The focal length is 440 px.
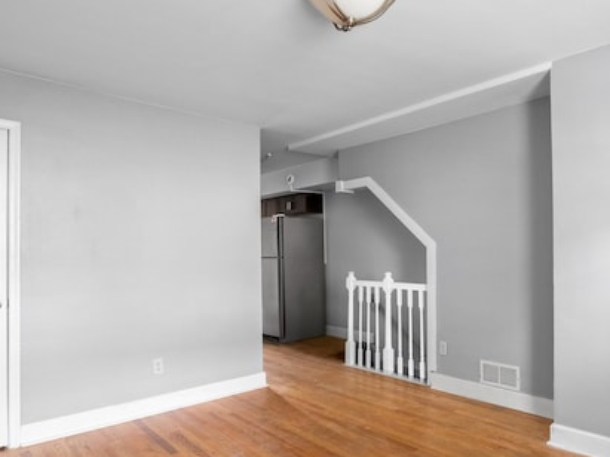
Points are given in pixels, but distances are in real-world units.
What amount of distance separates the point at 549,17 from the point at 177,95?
2.59m

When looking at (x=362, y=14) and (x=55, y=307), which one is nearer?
(x=362, y=14)

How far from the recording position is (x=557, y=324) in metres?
2.58

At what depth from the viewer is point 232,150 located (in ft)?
13.4

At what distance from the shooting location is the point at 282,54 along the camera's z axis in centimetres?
272

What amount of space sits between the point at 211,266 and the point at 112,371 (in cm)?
108

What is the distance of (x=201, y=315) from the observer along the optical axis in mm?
3813

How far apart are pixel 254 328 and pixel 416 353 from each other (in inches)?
70.5

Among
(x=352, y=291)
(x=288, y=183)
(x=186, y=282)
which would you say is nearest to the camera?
(x=186, y=282)

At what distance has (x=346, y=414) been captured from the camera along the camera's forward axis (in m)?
3.21

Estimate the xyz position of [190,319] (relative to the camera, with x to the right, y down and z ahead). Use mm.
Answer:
(-926, 768, 3759)

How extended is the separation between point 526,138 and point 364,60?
1466mm

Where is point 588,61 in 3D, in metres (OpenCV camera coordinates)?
(1.73, -1.02, 2.48)

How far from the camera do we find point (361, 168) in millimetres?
4696

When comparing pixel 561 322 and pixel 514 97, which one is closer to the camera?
pixel 561 322

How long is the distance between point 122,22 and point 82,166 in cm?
129

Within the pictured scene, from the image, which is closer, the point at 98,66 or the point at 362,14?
the point at 362,14

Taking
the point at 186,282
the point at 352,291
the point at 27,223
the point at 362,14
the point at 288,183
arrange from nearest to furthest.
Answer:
the point at 362,14
the point at 27,223
the point at 186,282
the point at 352,291
the point at 288,183

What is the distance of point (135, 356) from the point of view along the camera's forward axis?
3.49 m

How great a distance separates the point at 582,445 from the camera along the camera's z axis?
2.38m

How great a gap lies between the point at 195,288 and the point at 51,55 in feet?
6.22

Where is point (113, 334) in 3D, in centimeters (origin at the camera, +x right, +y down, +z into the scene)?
(-139, 79, 340)

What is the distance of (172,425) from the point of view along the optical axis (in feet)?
10.7
